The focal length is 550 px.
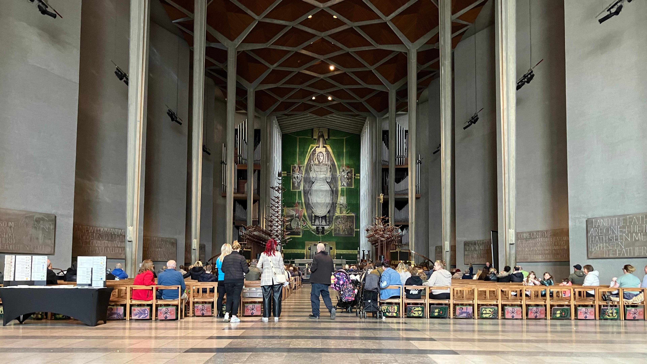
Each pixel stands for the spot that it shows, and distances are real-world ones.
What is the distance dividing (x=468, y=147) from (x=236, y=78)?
1281 cm

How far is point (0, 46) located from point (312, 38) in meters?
15.1

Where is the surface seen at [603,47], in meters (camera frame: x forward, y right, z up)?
(12.59, 6.43, 3.10)

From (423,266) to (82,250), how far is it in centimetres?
1216

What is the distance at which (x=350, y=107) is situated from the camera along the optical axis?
33812 millimetres

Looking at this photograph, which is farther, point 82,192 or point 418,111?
point 418,111

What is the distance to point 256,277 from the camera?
10.5 meters

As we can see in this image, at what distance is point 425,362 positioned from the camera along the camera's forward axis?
14.5ft

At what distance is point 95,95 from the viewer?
598 inches

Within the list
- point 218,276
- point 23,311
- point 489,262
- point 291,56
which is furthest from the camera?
point 291,56

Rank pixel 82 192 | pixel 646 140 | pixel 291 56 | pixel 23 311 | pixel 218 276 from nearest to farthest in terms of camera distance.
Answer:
pixel 23 311, pixel 218 276, pixel 646 140, pixel 82 192, pixel 291 56

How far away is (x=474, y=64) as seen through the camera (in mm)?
21016

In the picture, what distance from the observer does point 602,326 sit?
25.4 feet

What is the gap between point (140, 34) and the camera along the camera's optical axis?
14.1 metres

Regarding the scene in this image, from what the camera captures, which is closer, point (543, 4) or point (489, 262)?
point (543, 4)

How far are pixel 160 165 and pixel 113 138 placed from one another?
13.6 ft

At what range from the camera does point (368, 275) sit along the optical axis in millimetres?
8719

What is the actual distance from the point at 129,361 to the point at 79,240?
11031mm

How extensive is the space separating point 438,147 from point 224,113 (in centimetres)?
1178

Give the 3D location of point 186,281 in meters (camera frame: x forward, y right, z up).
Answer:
(10.16, -2.55, -1.84)

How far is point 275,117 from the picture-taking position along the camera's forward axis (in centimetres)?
3484

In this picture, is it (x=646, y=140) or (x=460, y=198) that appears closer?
(x=646, y=140)

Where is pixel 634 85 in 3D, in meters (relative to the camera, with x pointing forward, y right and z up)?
(11.86, 6.74, 2.09)
